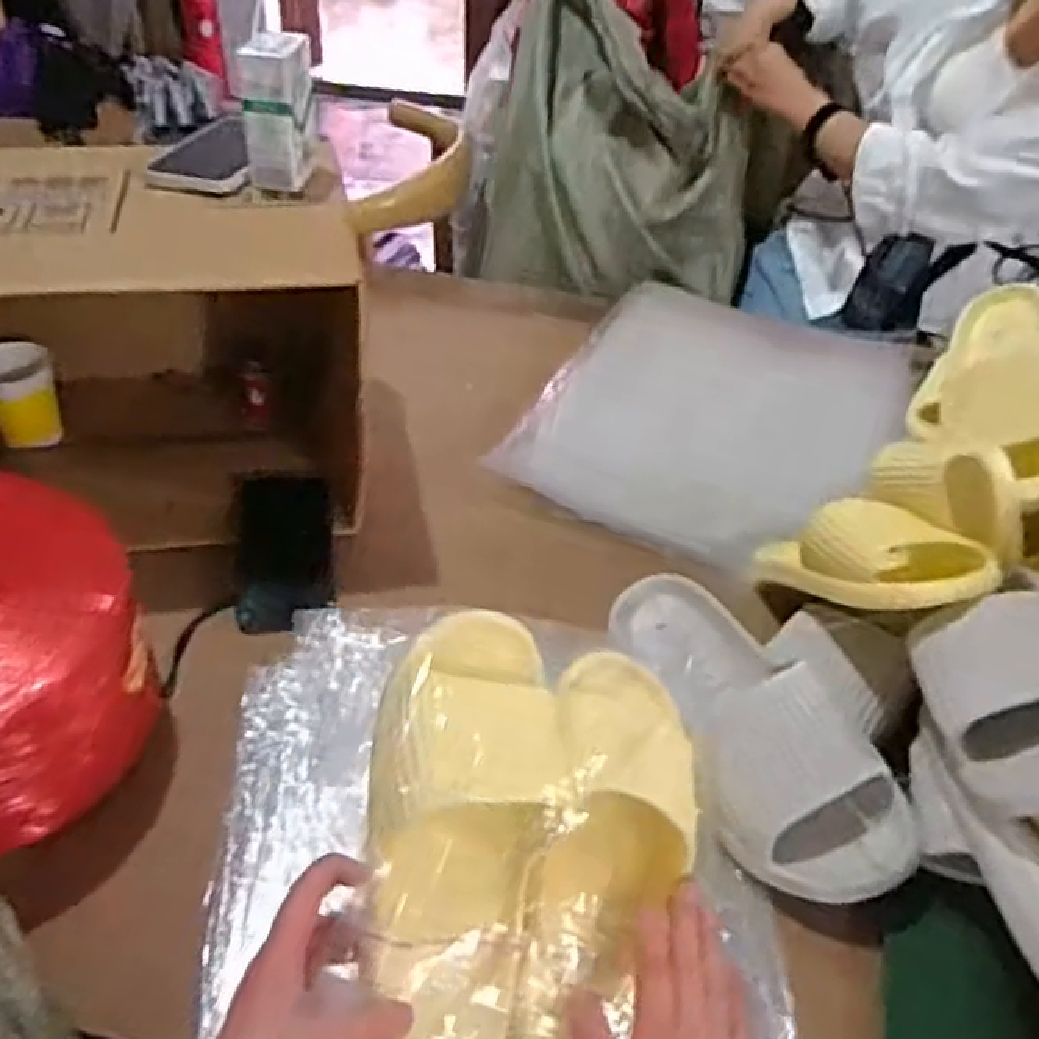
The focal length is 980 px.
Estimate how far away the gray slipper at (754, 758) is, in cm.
65.2
